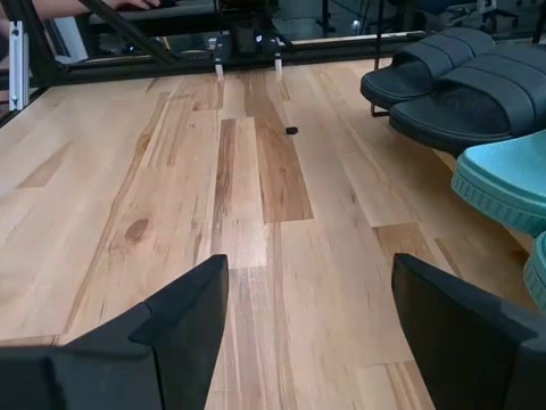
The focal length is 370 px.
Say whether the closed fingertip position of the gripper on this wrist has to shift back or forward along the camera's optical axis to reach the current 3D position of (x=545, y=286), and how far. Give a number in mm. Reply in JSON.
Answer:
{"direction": "forward", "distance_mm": 63}

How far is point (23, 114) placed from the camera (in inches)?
22.40

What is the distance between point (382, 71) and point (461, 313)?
36.3 centimetres

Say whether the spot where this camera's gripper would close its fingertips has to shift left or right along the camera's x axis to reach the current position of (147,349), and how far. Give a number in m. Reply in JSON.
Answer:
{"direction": "left", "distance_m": 0.032}

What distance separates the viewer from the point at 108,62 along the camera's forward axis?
0.703 m

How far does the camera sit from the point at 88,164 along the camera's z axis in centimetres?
42.3

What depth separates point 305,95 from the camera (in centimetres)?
55.6

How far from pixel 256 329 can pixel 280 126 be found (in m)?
0.294

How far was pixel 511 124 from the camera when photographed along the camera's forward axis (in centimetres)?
26.9

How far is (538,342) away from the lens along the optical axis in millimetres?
58

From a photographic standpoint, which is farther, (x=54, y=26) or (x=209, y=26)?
(x=209, y=26)

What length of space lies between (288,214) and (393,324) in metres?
0.131

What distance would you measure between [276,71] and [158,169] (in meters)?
0.347

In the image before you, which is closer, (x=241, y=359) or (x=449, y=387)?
(x=449, y=387)

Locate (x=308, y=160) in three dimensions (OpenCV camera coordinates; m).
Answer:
(0.039, -0.048, 0.400)

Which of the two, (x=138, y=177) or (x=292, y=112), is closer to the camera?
(x=138, y=177)

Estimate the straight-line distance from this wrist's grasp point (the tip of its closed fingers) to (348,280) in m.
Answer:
0.161

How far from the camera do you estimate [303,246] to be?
292mm

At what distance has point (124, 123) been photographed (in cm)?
51.1

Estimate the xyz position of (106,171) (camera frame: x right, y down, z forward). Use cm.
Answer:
(-18.2, -3.7, 40.8)

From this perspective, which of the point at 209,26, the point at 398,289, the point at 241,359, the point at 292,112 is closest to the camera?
the point at 398,289

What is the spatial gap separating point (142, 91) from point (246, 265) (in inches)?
17.90

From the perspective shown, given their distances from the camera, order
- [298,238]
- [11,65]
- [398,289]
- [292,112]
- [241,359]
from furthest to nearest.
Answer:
[11,65] > [292,112] > [298,238] > [241,359] > [398,289]

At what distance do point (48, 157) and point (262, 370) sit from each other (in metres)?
0.381

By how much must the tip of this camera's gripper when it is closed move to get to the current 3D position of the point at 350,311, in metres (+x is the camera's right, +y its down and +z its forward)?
(0.038, 0.051, 0.132)

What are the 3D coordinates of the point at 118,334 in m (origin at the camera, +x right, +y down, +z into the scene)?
(-0.026, 0.021, 0.062)

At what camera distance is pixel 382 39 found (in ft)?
2.403
